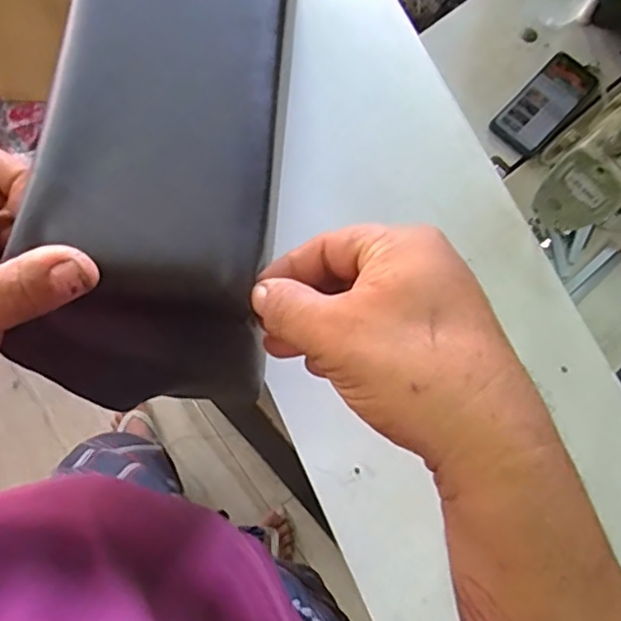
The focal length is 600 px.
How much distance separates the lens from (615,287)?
0.79 m

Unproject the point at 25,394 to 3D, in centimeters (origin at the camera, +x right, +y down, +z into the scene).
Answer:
(-69.5, 20.6, 146.3)

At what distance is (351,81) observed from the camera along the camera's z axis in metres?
0.79

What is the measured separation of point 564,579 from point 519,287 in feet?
1.99

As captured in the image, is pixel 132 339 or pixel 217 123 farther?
pixel 132 339

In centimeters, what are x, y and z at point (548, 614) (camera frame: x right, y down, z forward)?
(8.6, 11.0, 21.7)

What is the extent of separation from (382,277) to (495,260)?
23.22 inches

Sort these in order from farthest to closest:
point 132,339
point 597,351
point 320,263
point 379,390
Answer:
point 597,351, point 132,339, point 320,263, point 379,390

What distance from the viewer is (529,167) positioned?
2.731ft

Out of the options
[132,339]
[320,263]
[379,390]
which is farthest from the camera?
[132,339]

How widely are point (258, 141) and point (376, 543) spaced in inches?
21.16

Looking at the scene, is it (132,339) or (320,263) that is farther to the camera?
(132,339)

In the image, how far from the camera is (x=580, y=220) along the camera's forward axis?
2.200 ft

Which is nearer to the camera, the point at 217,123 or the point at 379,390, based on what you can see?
the point at 379,390

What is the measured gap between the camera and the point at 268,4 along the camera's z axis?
12.54 inches

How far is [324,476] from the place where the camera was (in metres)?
0.70

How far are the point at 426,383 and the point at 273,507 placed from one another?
4.238 ft

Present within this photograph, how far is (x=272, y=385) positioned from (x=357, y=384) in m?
0.48

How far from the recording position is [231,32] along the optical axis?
312 mm

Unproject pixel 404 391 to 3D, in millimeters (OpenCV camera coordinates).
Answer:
(35, 30, 223)

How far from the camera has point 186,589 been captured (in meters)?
0.32

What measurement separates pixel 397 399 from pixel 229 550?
0.21m

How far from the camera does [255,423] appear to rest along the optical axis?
73.2 cm
